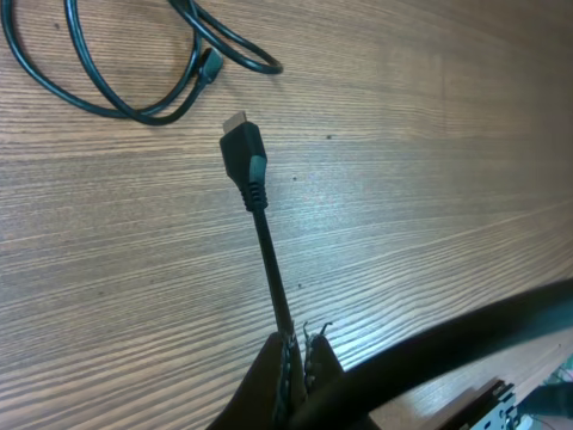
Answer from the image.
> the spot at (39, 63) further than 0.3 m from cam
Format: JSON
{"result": false}
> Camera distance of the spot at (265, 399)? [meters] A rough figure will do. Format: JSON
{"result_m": 0.06}
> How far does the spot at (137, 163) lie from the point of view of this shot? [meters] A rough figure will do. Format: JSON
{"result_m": 0.27}
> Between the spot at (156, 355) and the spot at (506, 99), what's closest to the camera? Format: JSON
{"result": "spot at (156, 355)"}
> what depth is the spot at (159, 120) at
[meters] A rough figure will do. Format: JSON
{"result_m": 0.27}
